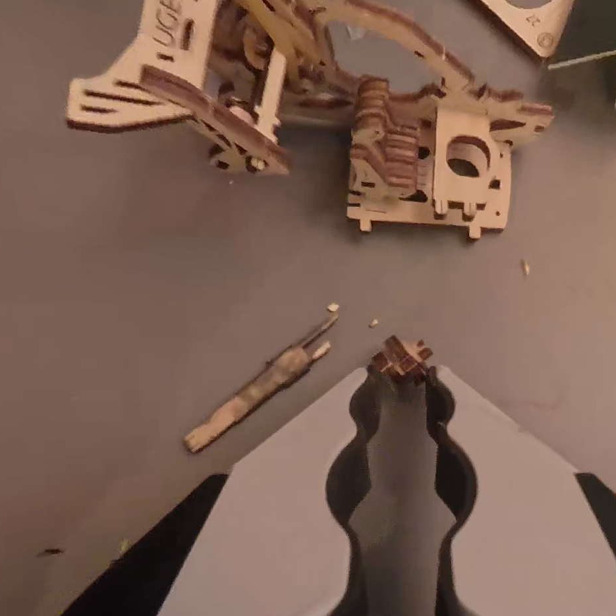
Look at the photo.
The spot at pixel [537, 325] is at a depth of 15.4 cm.
From the lens, the spot at pixel [146, 477] is about 16.0 cm away.
The extra depth of the spot at pixel [344, 174] over the spot at pixel [308, 87] is 2.4 cm.
Between the spot at pixel [444, 134] and the spot at pixel [266, 136], the one that comes first in depth is the spot at pixel [266, 136].
The spot at pixel [534, 366] has a depth from the camera of 15.0 cm.
The straight-line distance between the spot at pixel [146, 477] and the spot at pixel [266, 136] is 9.9 cm.
